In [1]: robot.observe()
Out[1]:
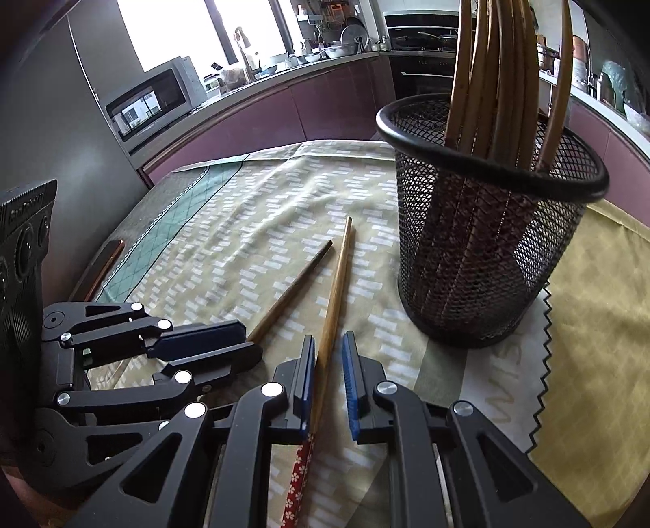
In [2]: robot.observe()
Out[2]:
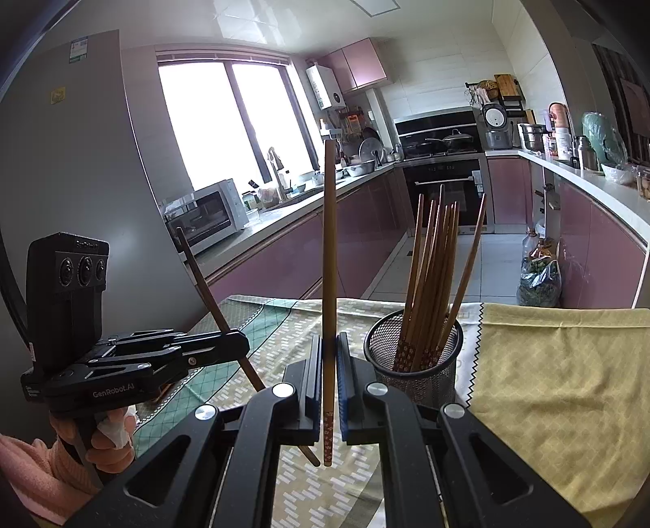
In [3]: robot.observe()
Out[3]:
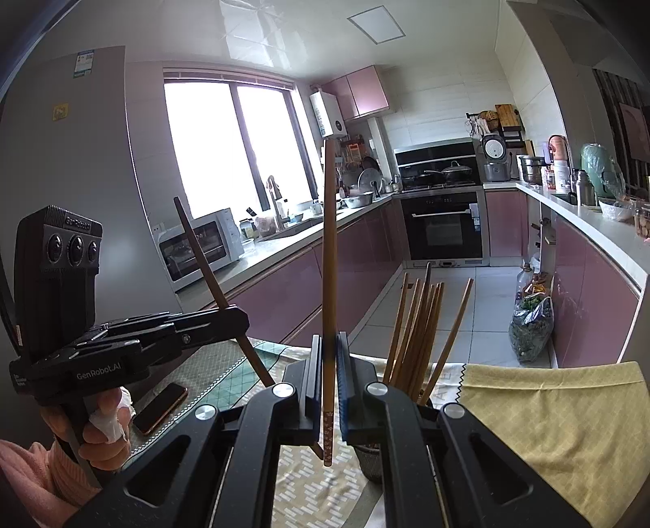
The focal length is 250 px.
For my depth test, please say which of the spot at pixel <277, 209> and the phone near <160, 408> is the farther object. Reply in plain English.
That would be the spot at pixel <277, 209>.
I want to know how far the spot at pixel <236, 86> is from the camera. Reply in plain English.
About 150.6 centimetres.
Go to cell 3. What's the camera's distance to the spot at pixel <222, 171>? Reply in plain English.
Looks like 153.2 centimetres.
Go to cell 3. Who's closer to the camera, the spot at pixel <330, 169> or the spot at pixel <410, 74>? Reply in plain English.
The nearer one is the spot at pixel <330, 169>.
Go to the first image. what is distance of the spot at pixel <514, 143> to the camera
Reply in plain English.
I'd say 7.0 centimetres.
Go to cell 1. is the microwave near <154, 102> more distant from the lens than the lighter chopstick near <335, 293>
Yes.
